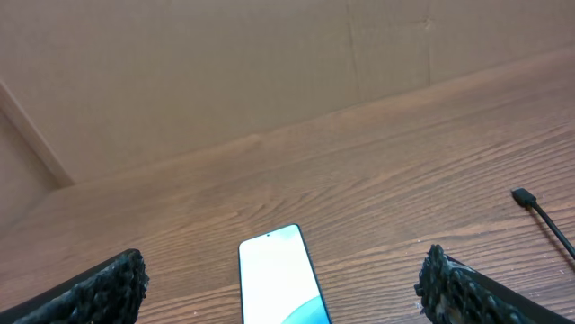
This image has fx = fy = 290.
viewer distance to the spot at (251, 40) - 0.546 meters
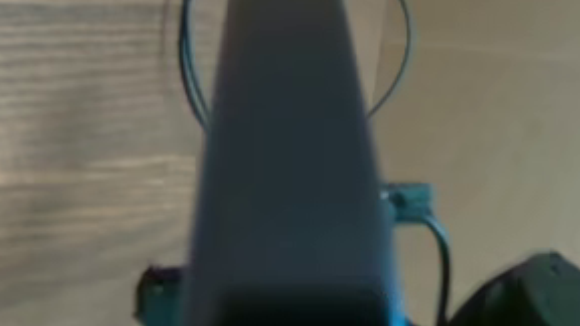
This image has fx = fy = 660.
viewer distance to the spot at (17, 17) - 0.364 meters
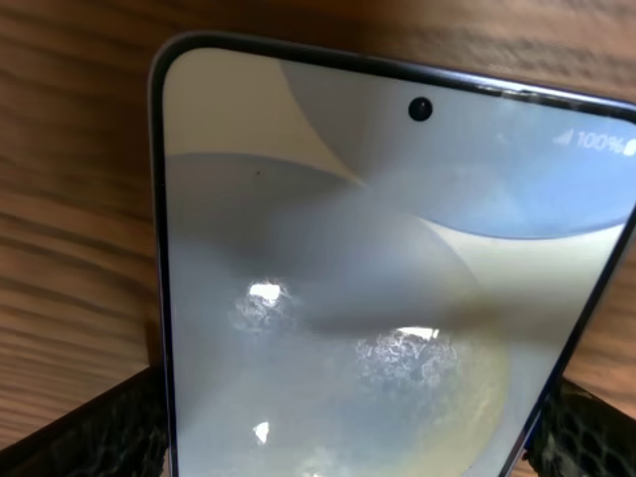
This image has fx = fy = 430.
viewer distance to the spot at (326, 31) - 0.064 meters
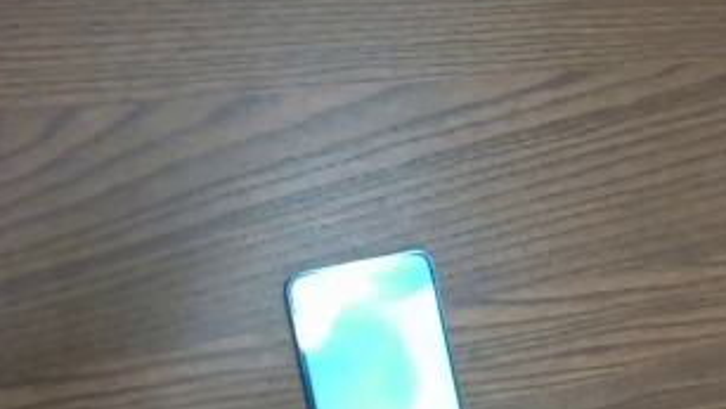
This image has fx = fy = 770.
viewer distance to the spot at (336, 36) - 0.418 meters
